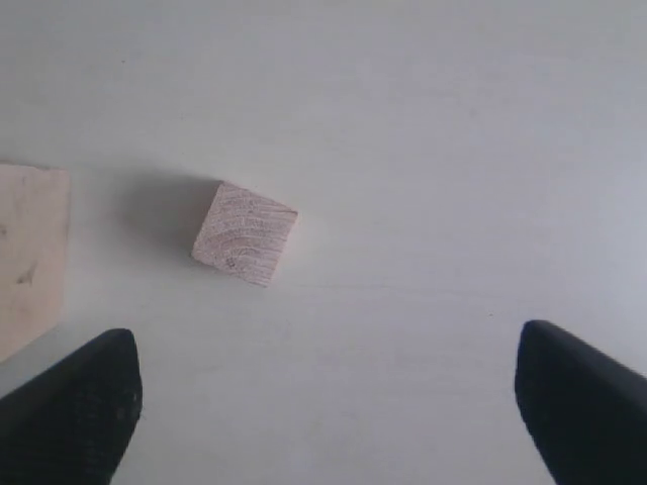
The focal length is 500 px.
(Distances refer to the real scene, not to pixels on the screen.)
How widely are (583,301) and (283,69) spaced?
216 mm

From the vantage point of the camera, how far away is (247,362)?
273 millimetres

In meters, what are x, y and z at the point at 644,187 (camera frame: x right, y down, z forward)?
(0.187, -0.021, 0.292)

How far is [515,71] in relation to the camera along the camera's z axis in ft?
0.924

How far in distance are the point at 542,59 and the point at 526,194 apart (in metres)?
0.076

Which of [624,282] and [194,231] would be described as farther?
[624,282]

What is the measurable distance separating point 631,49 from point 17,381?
0.383 meters

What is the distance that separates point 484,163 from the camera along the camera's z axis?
0.924 feet

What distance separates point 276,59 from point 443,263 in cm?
14.5

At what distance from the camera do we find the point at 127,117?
0.861ft

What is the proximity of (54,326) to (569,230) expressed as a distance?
0.287 meters

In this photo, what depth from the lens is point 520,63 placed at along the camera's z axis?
282mm

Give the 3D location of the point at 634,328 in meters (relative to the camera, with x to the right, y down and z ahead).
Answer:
(0.183, 0.062, 0.295)

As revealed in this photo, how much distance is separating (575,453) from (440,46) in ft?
0.755

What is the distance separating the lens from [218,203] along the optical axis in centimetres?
22.8

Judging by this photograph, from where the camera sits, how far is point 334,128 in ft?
0.895

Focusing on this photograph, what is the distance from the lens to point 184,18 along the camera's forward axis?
264 mm

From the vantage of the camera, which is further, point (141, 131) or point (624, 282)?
point (624, 282)

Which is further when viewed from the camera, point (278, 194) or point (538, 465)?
point (538, 465)

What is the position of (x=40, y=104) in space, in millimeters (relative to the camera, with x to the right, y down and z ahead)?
(-144, -61, 258)

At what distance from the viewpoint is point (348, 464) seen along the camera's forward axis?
0.924 feet
